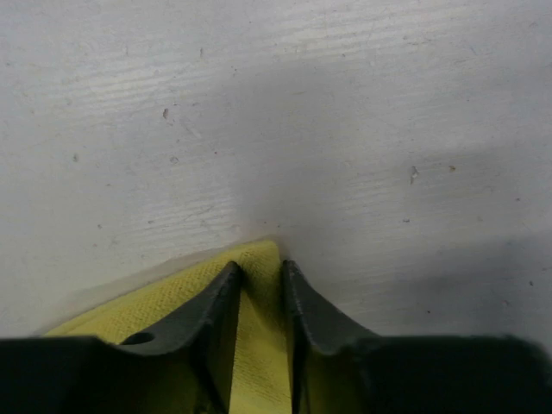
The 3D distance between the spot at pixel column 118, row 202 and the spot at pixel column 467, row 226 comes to 15.0 cm.
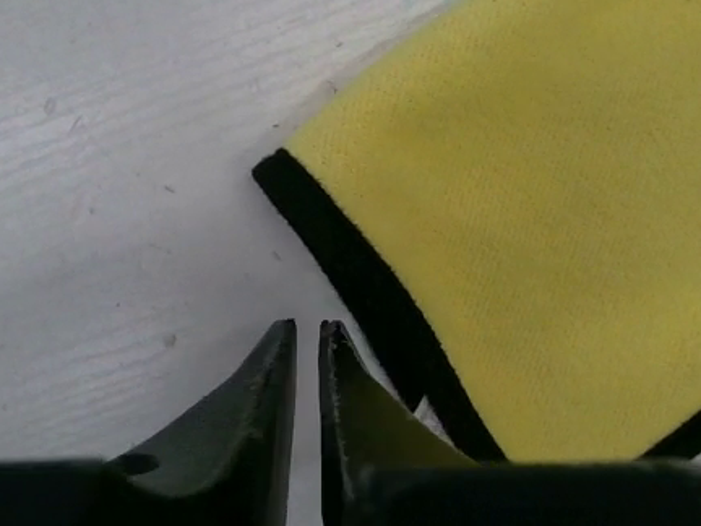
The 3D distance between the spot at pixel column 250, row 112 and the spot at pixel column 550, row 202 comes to 8.4 cm.
